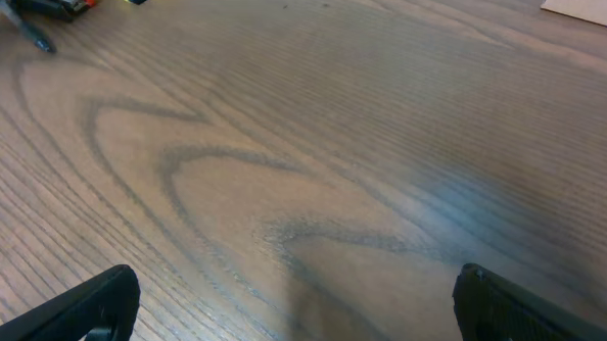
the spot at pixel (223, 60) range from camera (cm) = 27.4
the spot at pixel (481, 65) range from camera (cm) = 25.2
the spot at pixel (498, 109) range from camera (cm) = 23.1
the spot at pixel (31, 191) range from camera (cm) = 22.0
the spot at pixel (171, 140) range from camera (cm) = 23.5
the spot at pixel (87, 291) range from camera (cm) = 7.7
